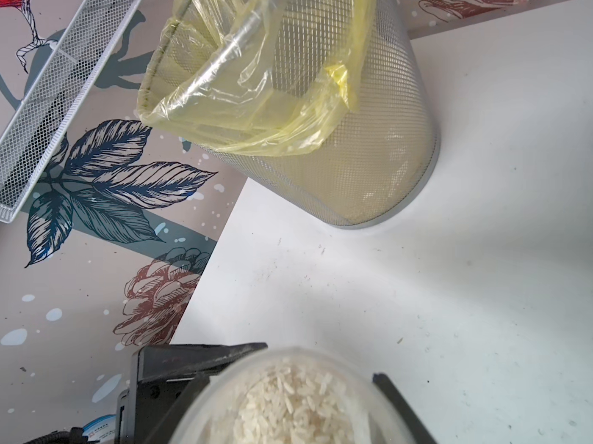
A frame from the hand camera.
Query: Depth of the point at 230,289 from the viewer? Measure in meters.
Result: It's roughly 0.539 m from the lens.
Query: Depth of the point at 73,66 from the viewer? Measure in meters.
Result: It's roughly 0.443 m from the lens.
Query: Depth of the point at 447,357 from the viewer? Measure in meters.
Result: It's roughly 0.284 m from the lens.
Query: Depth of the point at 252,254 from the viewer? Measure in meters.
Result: It's roughly 0.537 m from the lens.
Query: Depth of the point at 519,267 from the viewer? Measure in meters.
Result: It's roughly 0.276 m from the lens.
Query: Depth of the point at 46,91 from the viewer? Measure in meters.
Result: It's roughly 0.428 m from the lens.
